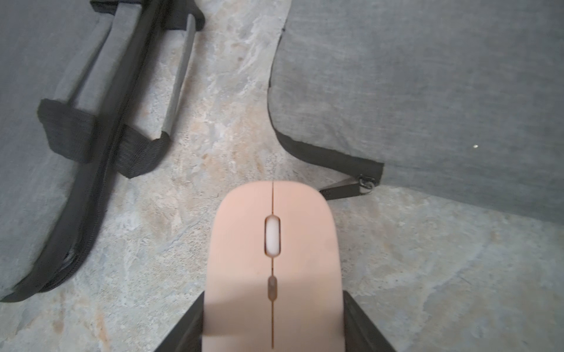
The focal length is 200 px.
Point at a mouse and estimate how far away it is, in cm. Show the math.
Pixel: (273, 297)
Endpoints: (207, 266), (340, 266)
Apparent size = 340 - 207 = 133 px
Physical size: about 5.2 cm
Depth = focal length * physical size / apparent size = 200 * 5.2 / 133 = 7.8 cm
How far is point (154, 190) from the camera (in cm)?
16.7
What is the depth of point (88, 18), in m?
0.210
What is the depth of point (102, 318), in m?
0.150
